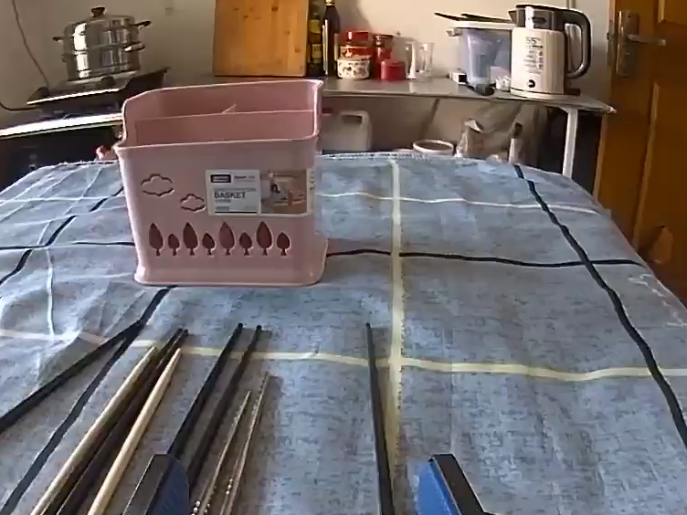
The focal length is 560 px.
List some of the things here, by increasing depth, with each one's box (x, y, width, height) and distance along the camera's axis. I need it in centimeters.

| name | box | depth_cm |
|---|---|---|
| pink plastic basket | [116, 80, 211, 206] | 38.0 |
| white electric kettle | [510, 4, 81, 94] | 115.5 |
| clear plastic container | [449, 22, 64, 70] | 137.8 |
| stainless steel pot | [54, 6, 97, 74] | 141.9 |
| glass jar | [338, 29, 37, 51] | 154.3 |

